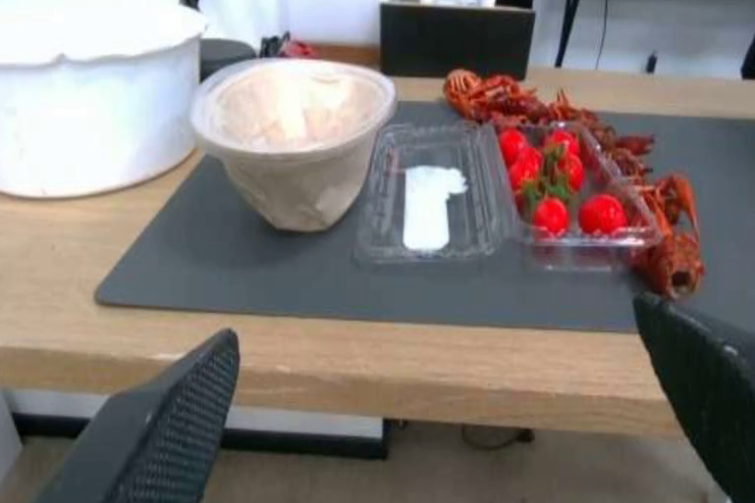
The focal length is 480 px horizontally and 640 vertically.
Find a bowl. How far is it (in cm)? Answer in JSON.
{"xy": [291, 125], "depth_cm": 43.2}
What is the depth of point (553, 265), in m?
0.329
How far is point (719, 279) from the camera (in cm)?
33.0
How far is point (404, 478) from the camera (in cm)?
117.1
